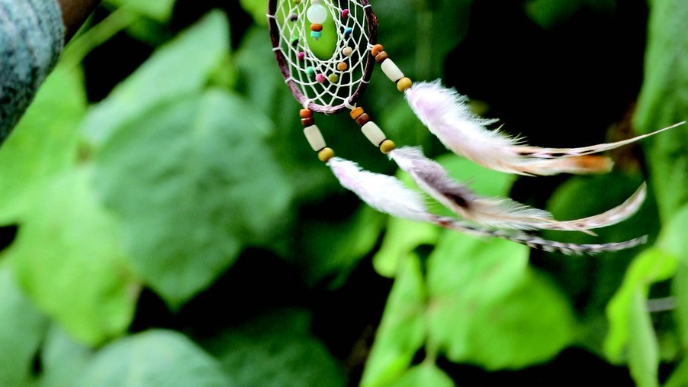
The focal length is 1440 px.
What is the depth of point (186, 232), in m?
0.841
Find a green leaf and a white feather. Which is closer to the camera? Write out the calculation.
Green leaf: pixel (191, 188), depth ≈ 84.8 cm
White feather: pixel (496, 141), depth ≈ 48.1 cm
Depths: 48.1 < 84.8
Closer to the camera: white feather
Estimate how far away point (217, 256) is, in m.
0.843
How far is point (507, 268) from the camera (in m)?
0.776
